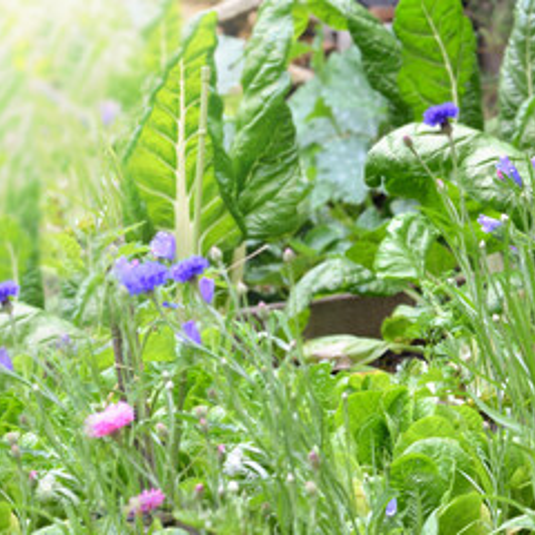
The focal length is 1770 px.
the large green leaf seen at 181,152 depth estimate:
208.5 cm
